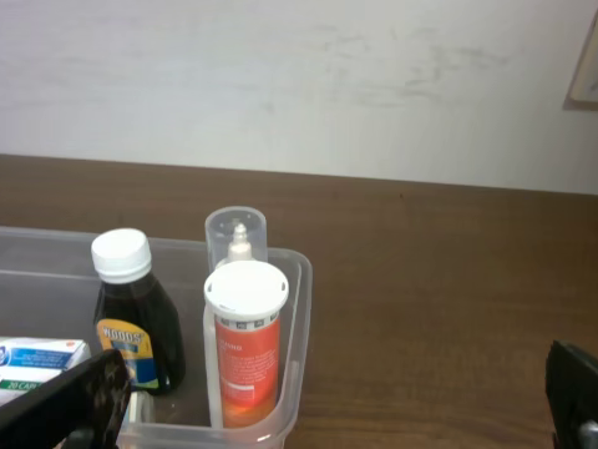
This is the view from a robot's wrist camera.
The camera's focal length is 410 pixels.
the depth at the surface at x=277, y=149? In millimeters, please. approx. 615 mm
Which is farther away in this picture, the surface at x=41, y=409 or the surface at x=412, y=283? the surface at x=412, y=283
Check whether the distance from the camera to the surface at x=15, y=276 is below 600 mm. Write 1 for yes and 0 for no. 1
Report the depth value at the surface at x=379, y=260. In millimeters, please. approx. 435 mm
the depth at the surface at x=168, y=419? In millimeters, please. approx. 270 mm
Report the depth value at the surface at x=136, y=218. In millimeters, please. approx. 494 mm
